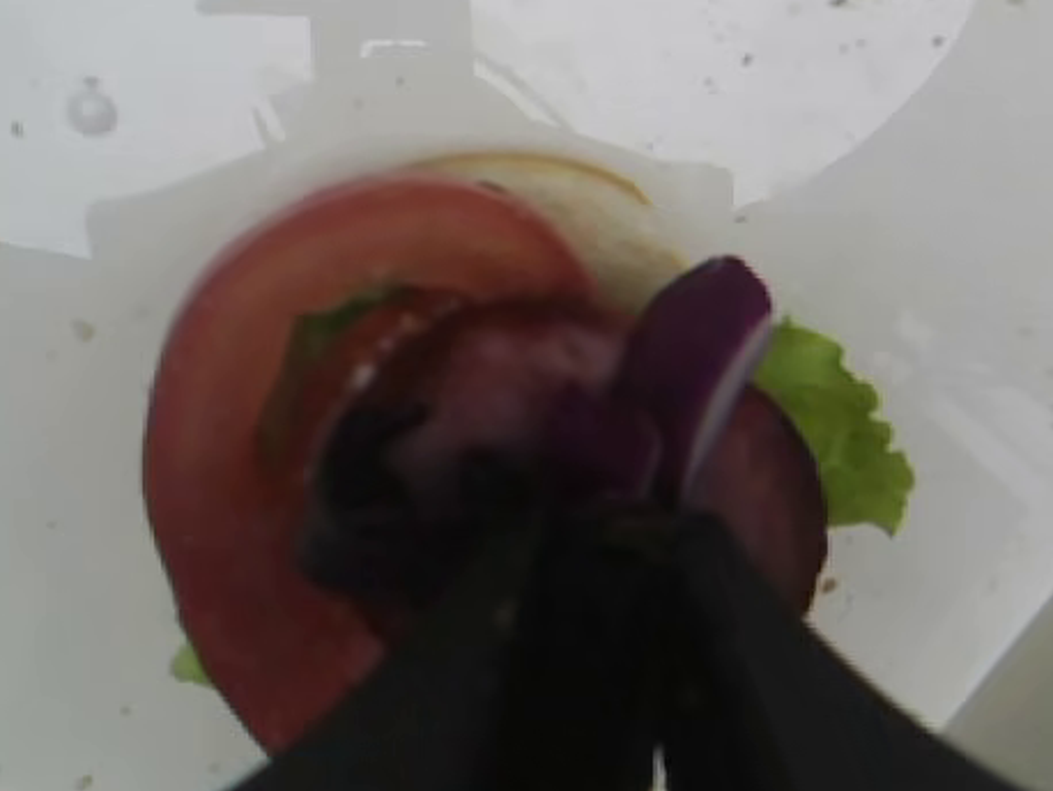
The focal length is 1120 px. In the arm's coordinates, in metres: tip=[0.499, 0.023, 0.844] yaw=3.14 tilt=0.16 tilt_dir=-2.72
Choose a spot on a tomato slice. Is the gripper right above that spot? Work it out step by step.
Tomato slice: at (231, 433)
Going straight down, the gripper lands at: (609, 595)
Offset right in the image ~ -0.042 m
Offset up in the image ~ 0.011 m
Image right, in the arm's axes = (cos(yaw), sin(yaw)) = (cos(3.14), sin(3.14)) = (-1.000, 0.002)
Image up, in the arm's axes = (-sin(yaw), cos(yaw)) = (-0.002, -1.000)
Move = offset right * image right + offset up * image up = -0.042 * (-1.000, 0.002) + 0.011 * (-0.002, -1.000) = (0.042, -0.011) m
Target = tip + move = (0.499, 0.023) + (0.042, -0.011) = (0.541, 0.012) m
Length of the move = sqrt(0.042**2 + (-0.011)**2) = 0.043 m
Lined up (within 0.02 m)? 0.043 >= 0.02, so no
